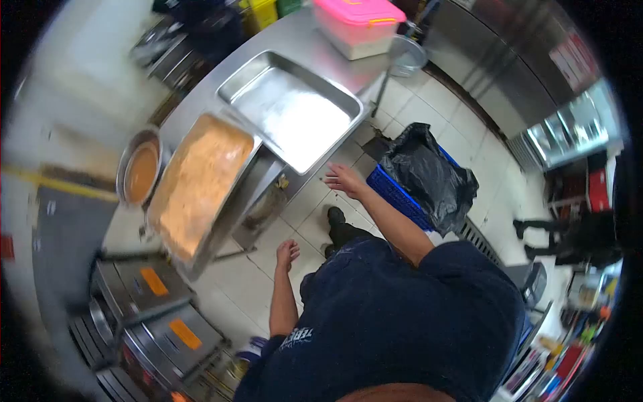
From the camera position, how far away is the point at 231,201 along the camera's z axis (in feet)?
2.209

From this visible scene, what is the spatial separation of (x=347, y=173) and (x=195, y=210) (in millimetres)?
563

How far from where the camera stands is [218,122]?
0.700m

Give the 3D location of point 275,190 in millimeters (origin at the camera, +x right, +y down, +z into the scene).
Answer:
(-240, -74, 1276)

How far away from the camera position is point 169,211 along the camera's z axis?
70.5cm

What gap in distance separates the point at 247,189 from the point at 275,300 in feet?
1.284

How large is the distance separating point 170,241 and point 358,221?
114.6 centimetres

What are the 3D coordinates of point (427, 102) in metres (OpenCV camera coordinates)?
(1.002, -0.884, 1.461)

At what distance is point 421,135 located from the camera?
109.7 cm

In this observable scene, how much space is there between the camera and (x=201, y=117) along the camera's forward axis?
692mm

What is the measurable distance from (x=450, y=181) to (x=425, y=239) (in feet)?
2.782

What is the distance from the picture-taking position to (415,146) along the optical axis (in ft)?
3.637

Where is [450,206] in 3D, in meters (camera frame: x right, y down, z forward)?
(0.787, 0.021, 1.002)

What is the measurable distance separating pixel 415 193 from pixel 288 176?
76.2 cm

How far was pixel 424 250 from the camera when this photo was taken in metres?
0.400

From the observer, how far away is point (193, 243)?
65.0cm

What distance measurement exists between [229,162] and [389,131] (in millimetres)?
1257

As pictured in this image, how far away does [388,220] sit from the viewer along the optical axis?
0.482 metres
